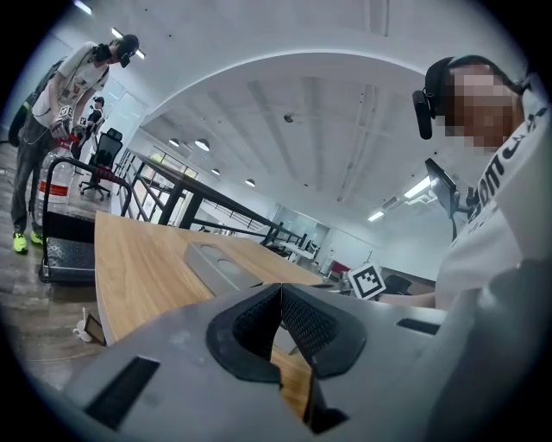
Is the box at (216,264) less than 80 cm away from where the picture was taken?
Yes.
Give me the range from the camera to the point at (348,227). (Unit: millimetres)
Approximately 5338 mm.
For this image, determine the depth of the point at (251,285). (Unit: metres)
Approximately 0.32 m.
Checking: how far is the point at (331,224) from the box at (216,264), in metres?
Approximately 5.88 m.
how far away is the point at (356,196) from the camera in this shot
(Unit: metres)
Approximately 4.64 m.
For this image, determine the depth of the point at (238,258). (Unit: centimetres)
Approximately 66 cm.
